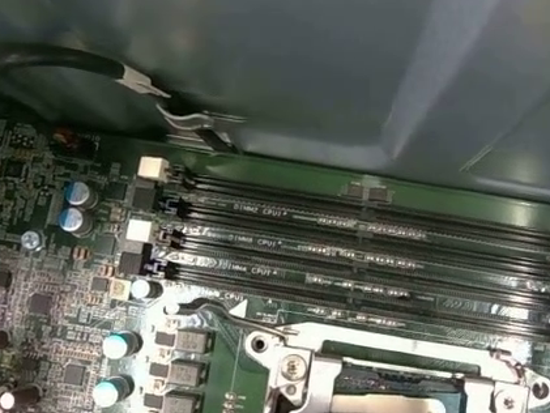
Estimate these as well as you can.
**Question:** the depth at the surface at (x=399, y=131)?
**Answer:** 14.5 centimeters

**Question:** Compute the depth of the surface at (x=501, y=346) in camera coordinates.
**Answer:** 16.5 centimeters

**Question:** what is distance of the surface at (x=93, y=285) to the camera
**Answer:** 17.7 centimeters

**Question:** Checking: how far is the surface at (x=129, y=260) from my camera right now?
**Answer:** 16.1 centimeters

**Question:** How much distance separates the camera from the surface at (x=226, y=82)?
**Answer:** 14.0 centimeters

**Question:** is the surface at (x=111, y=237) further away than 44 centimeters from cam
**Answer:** No

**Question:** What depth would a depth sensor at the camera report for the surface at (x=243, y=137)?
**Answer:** 17.9 centimeters

